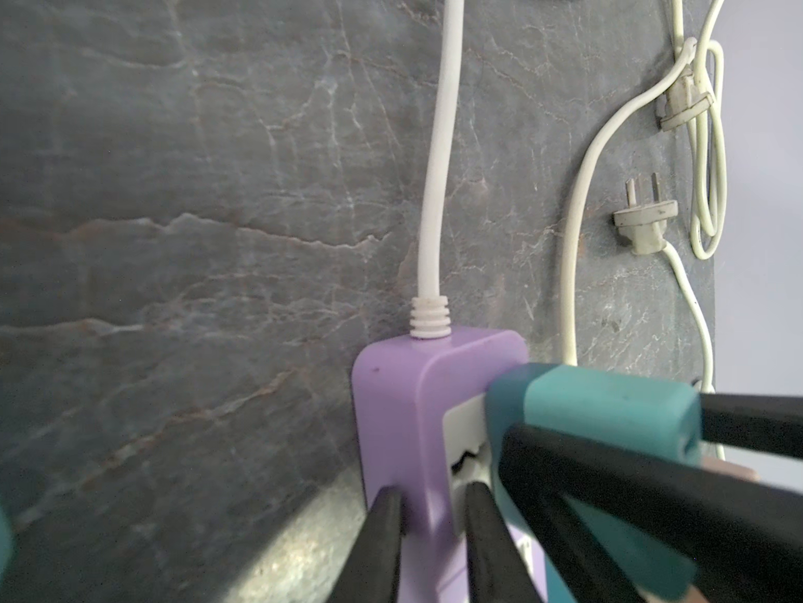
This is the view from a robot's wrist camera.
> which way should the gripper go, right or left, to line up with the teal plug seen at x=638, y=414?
Right.
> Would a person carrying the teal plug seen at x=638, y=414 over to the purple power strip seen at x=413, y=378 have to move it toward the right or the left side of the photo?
Left.
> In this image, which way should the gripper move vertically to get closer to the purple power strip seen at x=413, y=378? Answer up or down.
Up.
